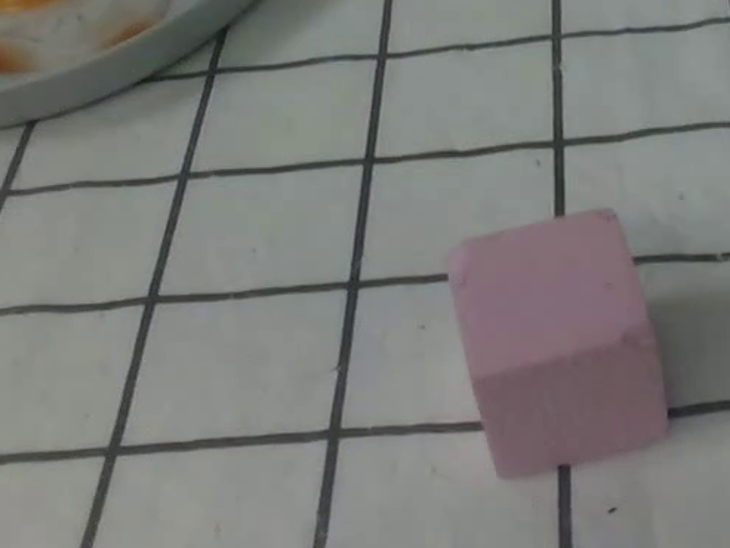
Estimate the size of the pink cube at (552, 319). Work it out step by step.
True span ~ 4.8 cm
Edge pixels: (529, 225), (588, 461)
Span in pixels = sqrt((588 - 529)**2 + (461 - 225)**2) = 243 px
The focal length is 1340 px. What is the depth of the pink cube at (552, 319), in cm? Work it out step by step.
Distance = focal length * true span / span in pixels = 1340 * 4.8 / 243 = 26.5 cm
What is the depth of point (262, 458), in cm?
28.0
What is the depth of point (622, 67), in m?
0.348
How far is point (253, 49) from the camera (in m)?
0.377
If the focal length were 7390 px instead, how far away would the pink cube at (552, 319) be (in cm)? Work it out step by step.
Distance = focal length * true span / span in pixels = 7390 * 4.8 / 243 = 146.0 cm
